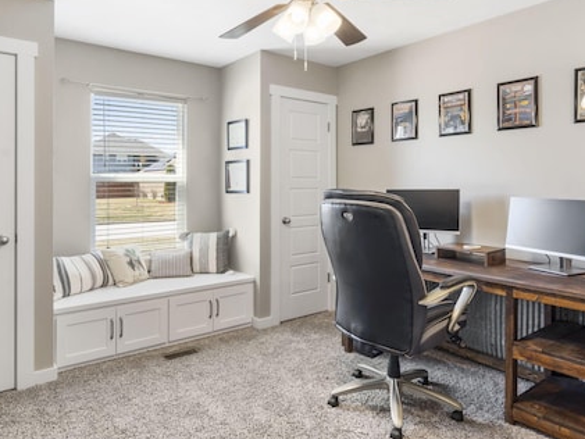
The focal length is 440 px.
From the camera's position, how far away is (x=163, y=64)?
154 inches

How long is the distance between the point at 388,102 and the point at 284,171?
3.60 feet

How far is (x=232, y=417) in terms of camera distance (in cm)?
242

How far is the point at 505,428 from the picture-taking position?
7.80 feet

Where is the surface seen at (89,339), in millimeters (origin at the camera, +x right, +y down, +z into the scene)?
(-1431, 841, 3065)

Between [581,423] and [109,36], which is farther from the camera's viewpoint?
[109,36]

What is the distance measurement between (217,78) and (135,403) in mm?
3000

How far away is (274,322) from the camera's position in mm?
3961

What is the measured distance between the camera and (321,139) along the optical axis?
425cm

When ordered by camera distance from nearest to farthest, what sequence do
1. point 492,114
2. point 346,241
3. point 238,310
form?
1. point 346,241
2. point 492,114
3. point 238,310

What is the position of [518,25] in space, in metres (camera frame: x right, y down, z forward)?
(1.51, -1.31, 2.99)

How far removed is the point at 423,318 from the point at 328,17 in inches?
59.4

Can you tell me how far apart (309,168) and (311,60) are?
3.32ft

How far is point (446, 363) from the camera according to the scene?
321 centimetres

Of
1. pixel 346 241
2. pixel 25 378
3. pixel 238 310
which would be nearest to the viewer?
pixel 346 241

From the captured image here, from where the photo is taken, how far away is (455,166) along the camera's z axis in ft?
11.3

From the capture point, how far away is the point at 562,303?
2258 mm

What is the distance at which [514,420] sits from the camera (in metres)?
2.41

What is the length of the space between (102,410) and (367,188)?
278cm

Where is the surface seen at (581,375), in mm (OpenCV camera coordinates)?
(1360, 734, 2197)

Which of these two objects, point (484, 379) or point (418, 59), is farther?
point (418, 59)

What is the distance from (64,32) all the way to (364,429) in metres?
3.40

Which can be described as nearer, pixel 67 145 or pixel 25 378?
pixel 25 378
